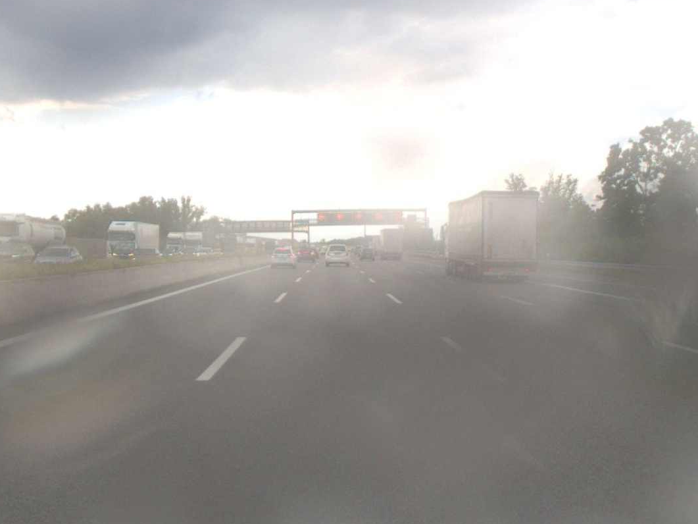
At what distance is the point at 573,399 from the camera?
1066cm

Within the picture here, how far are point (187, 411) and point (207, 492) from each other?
3.33 metres

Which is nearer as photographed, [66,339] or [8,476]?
[8,476]

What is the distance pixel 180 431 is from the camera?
8916 mm

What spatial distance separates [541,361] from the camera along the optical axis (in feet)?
47.2

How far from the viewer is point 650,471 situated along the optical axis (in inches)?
289

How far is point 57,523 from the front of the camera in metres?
5.95

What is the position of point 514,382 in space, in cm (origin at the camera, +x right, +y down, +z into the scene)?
(190, 131, 1222)

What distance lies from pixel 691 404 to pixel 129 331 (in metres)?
11.2

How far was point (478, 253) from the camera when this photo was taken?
48693 mm

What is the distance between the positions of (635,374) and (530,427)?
14.2 feet

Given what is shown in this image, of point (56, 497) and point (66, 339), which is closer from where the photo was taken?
point (56, 497)

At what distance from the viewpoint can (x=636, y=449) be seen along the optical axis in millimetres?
8149

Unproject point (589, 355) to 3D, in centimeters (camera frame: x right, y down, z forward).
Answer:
(347, 128, 1534)

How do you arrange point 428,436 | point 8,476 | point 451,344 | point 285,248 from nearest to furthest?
point 8,476 → point 428,436 → point 451,344 → point 285,248

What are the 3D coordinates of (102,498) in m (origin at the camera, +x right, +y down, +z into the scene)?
(-1.49, 1.37, 6.47)

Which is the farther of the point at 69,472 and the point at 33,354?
the point at 33,354

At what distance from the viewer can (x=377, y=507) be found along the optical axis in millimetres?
6246

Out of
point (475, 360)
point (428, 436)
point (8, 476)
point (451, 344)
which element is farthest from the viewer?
point (451, 344)

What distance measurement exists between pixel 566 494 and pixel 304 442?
241 centimetres

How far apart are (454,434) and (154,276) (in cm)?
3136

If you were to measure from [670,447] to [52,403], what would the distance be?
5841 millimetres

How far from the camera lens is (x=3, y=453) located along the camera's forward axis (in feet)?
25.8
